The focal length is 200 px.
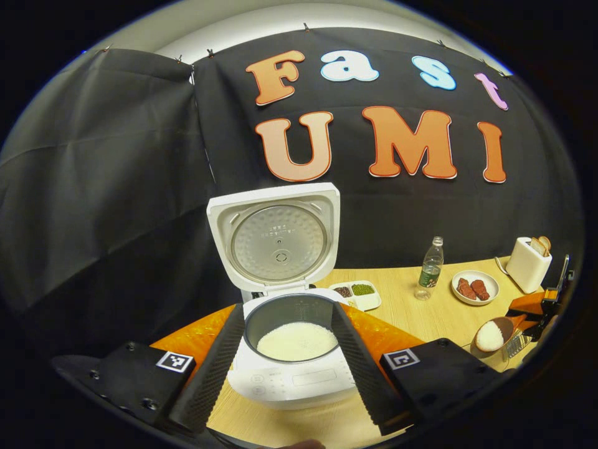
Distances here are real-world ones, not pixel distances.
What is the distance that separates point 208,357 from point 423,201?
79.1 centimetres

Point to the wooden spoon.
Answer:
(488,337)

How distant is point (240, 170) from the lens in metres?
0.928

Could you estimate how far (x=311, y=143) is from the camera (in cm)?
74.1

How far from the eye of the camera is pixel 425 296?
509 millimetres

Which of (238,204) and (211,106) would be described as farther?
(211,106)

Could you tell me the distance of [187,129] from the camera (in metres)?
0.773

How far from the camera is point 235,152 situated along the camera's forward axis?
89.8cm

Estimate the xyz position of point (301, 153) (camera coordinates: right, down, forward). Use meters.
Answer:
(0.013, -0.331, 0.775)

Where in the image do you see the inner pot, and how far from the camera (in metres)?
(296, 340), 0.408 metres

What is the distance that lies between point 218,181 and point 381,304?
0.986 meters

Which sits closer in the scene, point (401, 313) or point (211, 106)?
point (401, 313)

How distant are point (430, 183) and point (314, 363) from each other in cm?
73.0

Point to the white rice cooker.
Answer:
[290, 380]

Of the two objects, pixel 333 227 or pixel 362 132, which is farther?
pixel 362 132

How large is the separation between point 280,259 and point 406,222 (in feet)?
1.758

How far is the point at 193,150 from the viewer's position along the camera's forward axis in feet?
2.705

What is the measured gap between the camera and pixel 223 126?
2.813ft

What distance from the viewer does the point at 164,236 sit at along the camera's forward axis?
63.8 centimetres

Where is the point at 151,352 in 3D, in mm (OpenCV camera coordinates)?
(-69, 70, 56)
